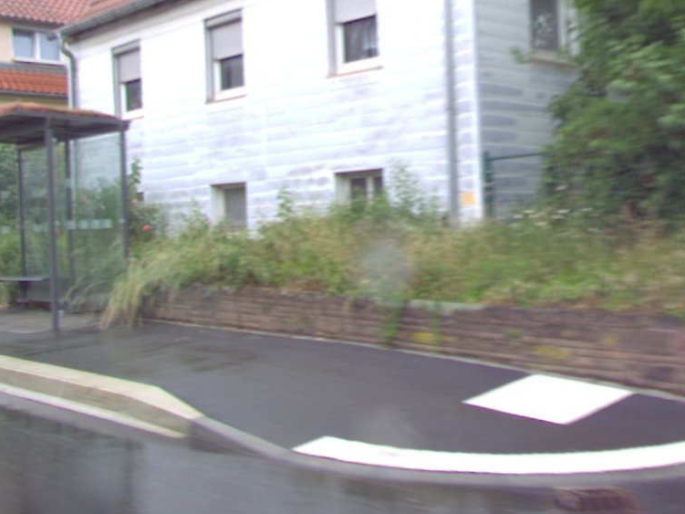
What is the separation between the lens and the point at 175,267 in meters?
11.4

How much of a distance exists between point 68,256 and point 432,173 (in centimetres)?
538

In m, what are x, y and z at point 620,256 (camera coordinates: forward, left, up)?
(7.81, -2.46, 0.00)

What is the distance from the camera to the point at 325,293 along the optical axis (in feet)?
31.0

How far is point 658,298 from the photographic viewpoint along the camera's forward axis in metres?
6.77

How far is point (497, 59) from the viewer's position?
1057 cm

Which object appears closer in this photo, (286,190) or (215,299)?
(215,299)

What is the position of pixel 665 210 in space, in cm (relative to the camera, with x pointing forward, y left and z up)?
(769, -284, 39)

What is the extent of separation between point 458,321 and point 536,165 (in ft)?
12.0

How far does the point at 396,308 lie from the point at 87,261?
618 centimetres

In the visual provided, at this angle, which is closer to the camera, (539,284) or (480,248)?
(539,284)

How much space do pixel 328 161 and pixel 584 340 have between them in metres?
5.96

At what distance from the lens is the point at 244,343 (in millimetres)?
9737

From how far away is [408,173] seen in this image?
11.1 meters

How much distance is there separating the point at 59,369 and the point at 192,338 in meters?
3.50

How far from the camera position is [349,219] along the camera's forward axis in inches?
417

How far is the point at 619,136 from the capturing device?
24.7 feet

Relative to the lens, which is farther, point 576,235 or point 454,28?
point 454,28

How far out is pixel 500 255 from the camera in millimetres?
8290

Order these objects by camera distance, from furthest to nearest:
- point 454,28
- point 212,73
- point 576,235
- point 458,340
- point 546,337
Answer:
point 212,73 > point 454,28 > point 576,235 > point 458,340 > point 546,337

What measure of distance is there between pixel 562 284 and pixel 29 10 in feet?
74.6

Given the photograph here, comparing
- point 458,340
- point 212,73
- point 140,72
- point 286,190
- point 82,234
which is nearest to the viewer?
point 458,340

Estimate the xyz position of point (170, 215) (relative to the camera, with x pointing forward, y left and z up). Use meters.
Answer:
(14.99, 2.68, 0.65)
